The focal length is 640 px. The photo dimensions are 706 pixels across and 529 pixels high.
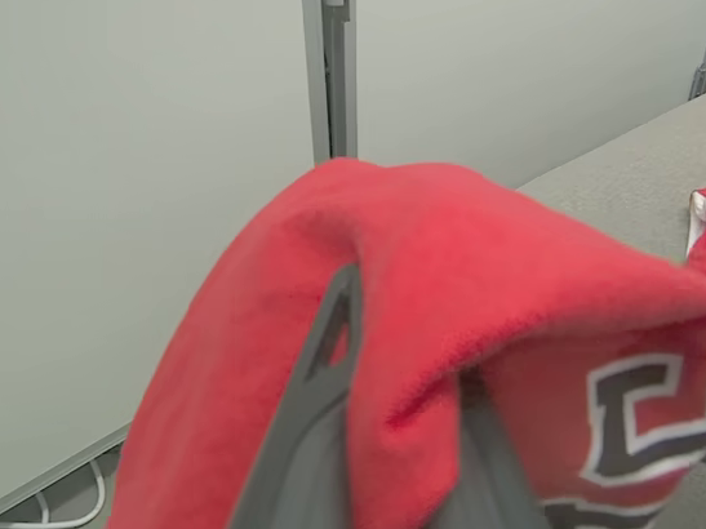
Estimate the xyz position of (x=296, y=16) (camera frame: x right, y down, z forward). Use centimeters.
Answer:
(-6.0, -26.9, 67.6)

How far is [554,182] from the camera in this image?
641 mm

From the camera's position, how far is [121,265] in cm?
66.6

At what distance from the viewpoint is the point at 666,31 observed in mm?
1220

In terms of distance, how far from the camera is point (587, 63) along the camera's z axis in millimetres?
1087

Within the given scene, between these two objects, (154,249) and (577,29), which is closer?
(154,249)

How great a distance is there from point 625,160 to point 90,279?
56.4 centimetres

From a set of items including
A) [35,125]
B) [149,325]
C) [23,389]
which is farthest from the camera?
[149,325]

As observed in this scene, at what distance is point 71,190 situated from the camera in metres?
0.60

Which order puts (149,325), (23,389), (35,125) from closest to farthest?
(35,125)
(23,389)
(149,325)

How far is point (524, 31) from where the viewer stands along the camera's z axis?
93.2 centimetres

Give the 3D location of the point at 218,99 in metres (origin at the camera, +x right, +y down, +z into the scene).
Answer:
(-0.137, -0.171, 0.658)

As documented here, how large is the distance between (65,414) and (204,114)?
353 mm

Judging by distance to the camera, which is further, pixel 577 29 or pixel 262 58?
pixel 577 29

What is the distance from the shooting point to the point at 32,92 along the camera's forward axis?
541mm

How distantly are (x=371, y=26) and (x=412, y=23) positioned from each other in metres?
0.07

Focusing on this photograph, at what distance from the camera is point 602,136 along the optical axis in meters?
1.23

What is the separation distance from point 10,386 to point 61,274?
12.3 centimetres

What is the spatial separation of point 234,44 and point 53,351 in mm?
359

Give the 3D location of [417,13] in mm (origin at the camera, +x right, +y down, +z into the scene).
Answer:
(83, -318, 781)

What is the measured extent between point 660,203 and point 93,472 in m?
0.71

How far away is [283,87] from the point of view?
2.308 ft

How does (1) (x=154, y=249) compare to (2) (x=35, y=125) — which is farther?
(1) (x=154, y=249)
